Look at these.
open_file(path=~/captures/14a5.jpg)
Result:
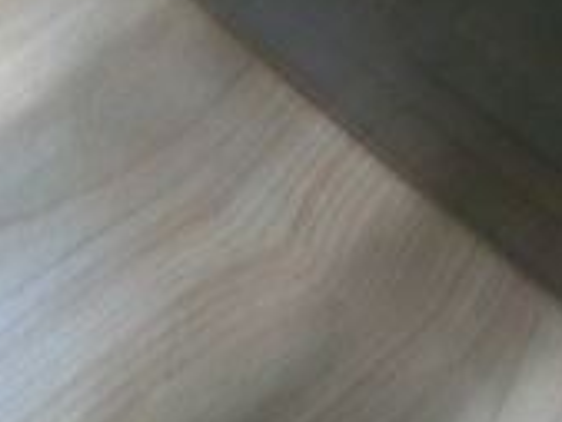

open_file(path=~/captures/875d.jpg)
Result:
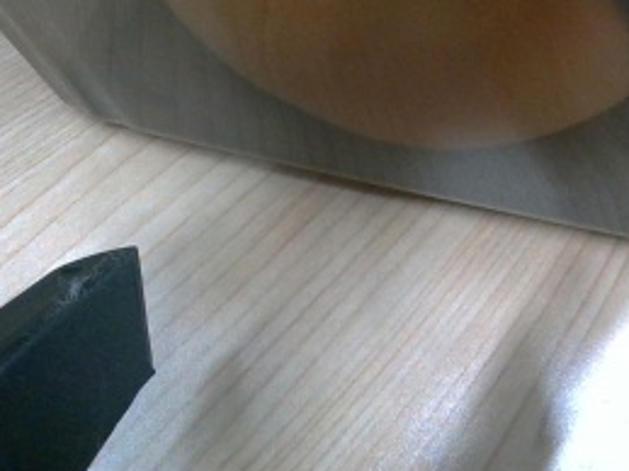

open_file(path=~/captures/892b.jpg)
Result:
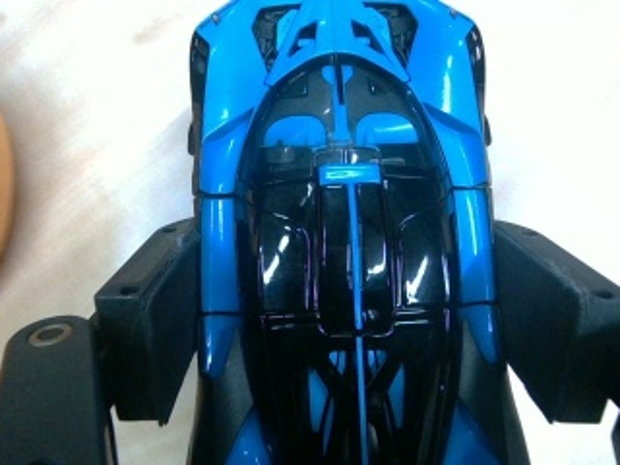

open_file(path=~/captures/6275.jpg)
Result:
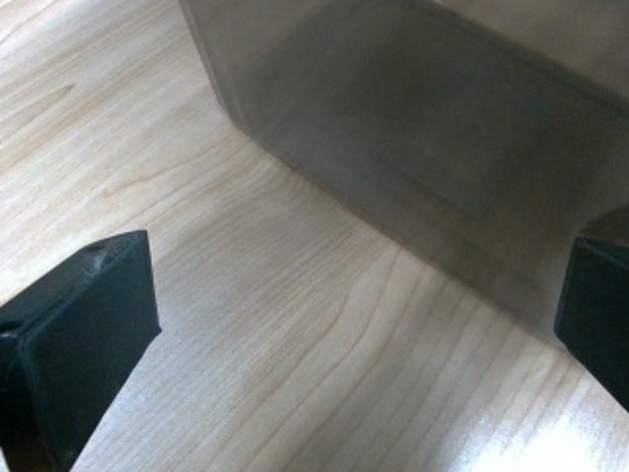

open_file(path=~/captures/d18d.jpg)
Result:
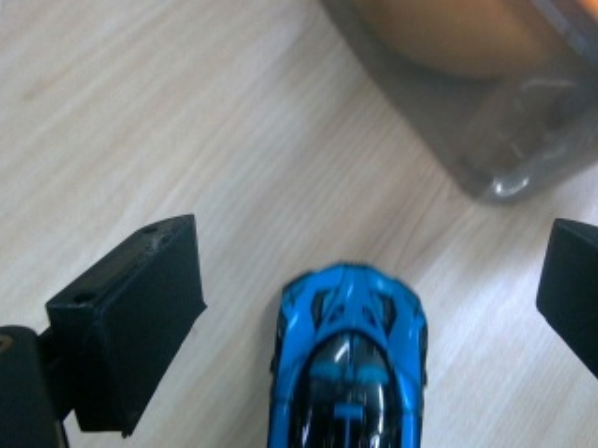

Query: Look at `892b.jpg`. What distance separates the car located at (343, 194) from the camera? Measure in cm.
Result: 8.3
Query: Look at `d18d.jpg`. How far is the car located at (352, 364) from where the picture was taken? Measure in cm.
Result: 16.9
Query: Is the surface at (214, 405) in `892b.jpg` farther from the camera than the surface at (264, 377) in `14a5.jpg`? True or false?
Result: false
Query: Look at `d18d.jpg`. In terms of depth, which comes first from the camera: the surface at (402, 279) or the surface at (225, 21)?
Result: surface at (402, 279)
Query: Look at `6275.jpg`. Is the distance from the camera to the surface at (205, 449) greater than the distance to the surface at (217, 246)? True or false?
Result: false
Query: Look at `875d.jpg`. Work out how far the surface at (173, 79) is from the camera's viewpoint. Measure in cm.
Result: 10.7
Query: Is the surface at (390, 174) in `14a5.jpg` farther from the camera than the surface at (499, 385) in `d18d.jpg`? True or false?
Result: false
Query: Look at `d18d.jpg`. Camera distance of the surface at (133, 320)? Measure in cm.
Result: 7.5
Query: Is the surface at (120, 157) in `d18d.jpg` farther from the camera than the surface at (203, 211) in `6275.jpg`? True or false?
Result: true
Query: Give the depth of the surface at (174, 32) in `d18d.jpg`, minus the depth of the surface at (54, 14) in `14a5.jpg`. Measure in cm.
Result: 8.5
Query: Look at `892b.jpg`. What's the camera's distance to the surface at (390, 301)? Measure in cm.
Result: 8.1
